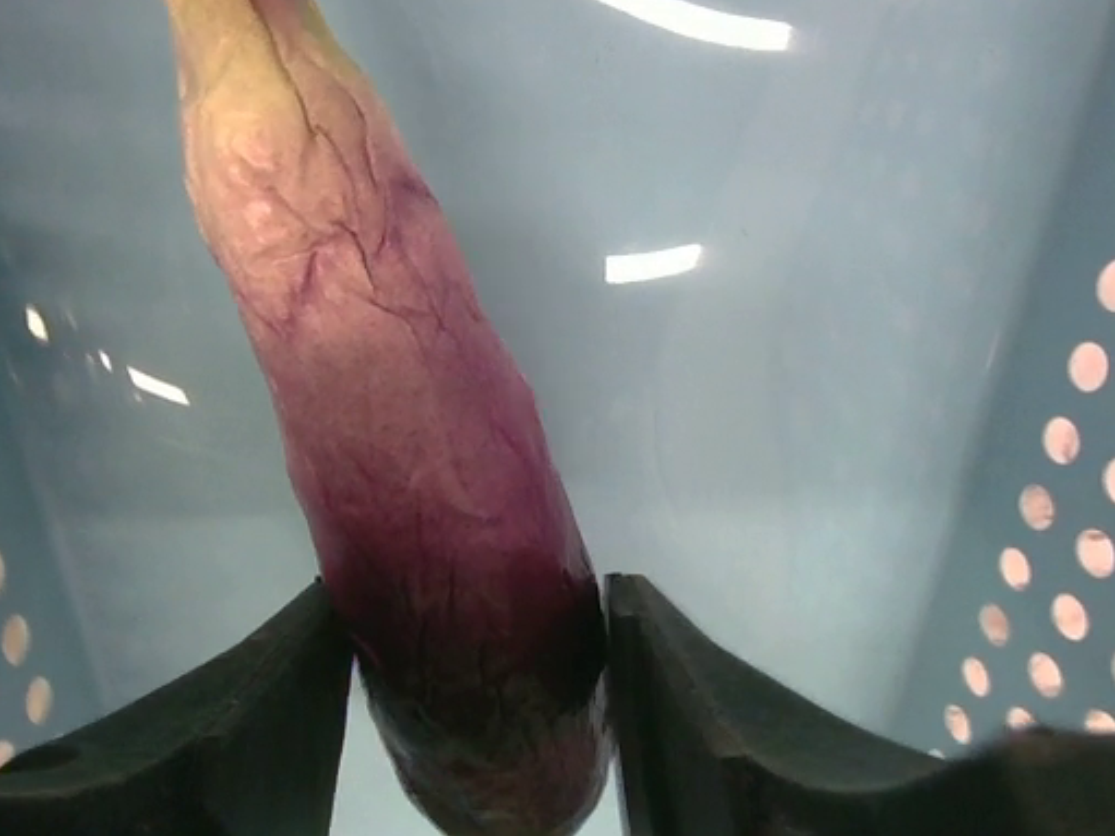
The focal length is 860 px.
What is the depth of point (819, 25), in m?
0.138
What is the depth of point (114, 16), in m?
0.125
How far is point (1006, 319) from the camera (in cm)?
16.8
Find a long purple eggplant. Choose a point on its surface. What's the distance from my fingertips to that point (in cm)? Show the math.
Where the fingertips would meet: at (490, 596), depth ≈ 14.9 cm
Long purple eggplant: at (417, 457), depth ≈ 10.8 cm
Forward = object depth - fingertip depth = 10.8 - 14.9 = -4.1 cm
Right of the fingertips ≈ -0.7 cm
Down from the fingertips ≈ -2.3 cm
Straight-line distance = √(forward² + right² + down²) = √((-4.1)² + (-0.7)² + (-2.3)²) = 4.8 cm
